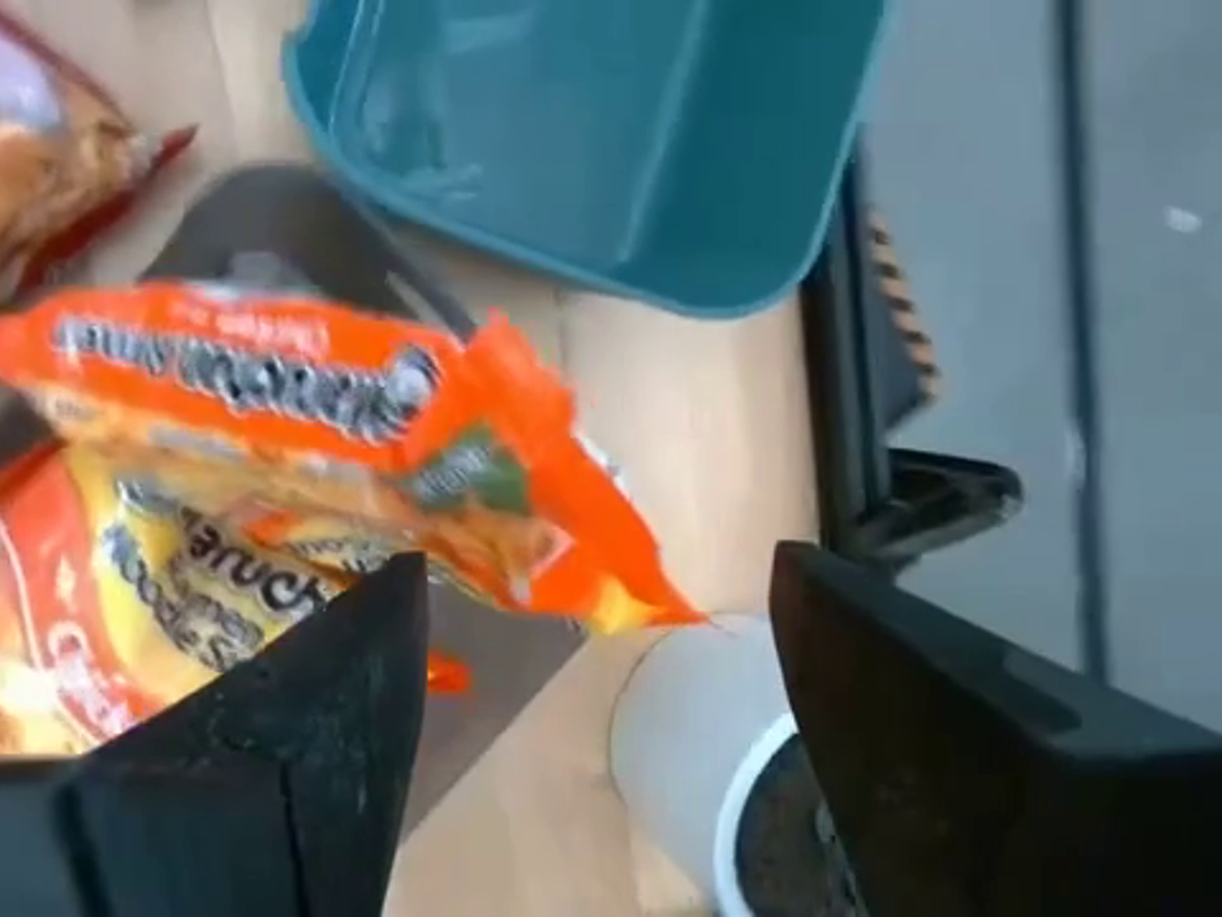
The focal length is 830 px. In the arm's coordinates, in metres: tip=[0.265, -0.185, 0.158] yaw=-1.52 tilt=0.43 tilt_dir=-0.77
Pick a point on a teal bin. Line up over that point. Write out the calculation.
Teal bin: pixel (586, 128)
Where the gripper would land: (377, 480)
Offset right in the image ≈ 0.071 m
Offset up in the image ≈ 0.118 m
Image right, in the arm's axes = (cos(yaw), sin(yaw)) = (cos(-1.52), sin(-1.52)) = (0.051, -0.999)
Image up, in the arm's axes = (-sin(yaw), cos(yaw)) = (0.999, 0.051)
Move = offset right × image right + offset up × image up = 0.071 × (0.051, -0.999) + 0.118 × (0.999, 0.051) = (0.122, -0.065) m
Goal = tip + move = (0.265, -0.185) + (0.122, -0.065) = (0.387, -0.250) m
Length of the move = √(0.122² + (-0.065)²) = 0.138 m
Lined up to begin with (within 0.02 m)? 0.138 ≥ 0.02, so no
